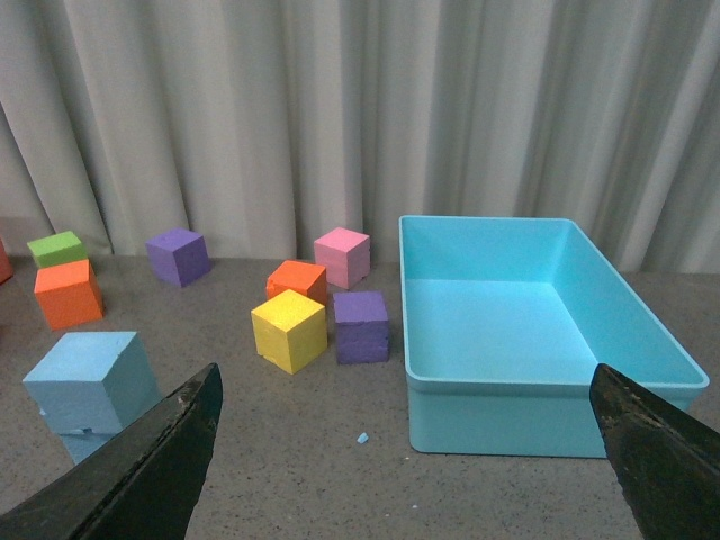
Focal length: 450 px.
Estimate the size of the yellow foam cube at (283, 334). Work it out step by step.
True size ≈ 9.2 cm
Opposite edges: (258, 351), (324, 310)
Size in pixels = √((324 - 258)² + (351 - 310)²) = 78 px
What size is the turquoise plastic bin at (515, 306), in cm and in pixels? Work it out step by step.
True size ≈ 27.7 cm
Opposite edges: (404, 334), (675, 340)
Size in pixels = √((675 - 404)² + (340 - 334)²) = 271 px
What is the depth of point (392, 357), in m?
0.52
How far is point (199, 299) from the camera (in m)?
0.63
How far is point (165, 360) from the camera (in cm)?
52.0
